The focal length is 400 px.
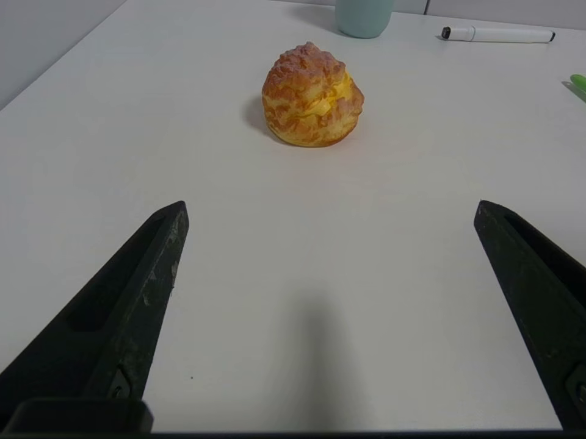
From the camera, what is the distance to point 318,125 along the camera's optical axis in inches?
11.27

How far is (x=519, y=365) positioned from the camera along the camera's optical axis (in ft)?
0.625

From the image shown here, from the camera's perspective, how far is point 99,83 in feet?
1.169

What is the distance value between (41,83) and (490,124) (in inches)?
15.85

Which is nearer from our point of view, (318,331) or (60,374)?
(60,374)

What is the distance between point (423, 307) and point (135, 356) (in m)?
0.166

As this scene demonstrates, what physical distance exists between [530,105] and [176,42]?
1.225ft

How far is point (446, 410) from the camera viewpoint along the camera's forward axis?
0.572 ft

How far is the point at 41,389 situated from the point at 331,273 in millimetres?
171

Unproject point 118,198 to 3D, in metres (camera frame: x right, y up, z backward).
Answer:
(-0.112, 0.014, -0.254)

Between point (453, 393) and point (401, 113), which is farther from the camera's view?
point (401, 113)

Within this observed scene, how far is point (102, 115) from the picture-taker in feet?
1.049

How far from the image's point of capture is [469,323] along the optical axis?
0.673 feet

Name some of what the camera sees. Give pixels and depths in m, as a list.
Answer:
- bun [311,96]: 0.276 m

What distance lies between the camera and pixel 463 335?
0.655 ft

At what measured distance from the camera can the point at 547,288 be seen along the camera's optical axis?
0.279 ft

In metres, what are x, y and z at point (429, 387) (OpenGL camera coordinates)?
(0.063, -0.078, -0.181)

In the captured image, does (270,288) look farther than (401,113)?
No
